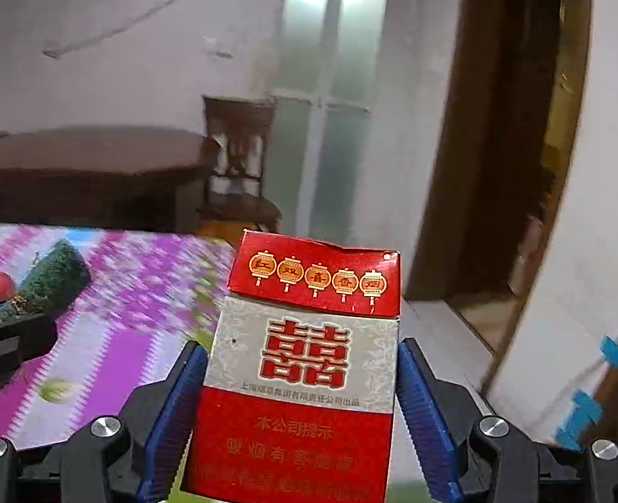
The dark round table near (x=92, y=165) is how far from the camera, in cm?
113.4
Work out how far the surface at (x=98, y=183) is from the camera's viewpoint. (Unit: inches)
43.0
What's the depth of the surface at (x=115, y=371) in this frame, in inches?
15.0
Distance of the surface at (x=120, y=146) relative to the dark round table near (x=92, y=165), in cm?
36.0
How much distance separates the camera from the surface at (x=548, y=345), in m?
1.169
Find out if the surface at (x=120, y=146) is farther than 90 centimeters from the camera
yes
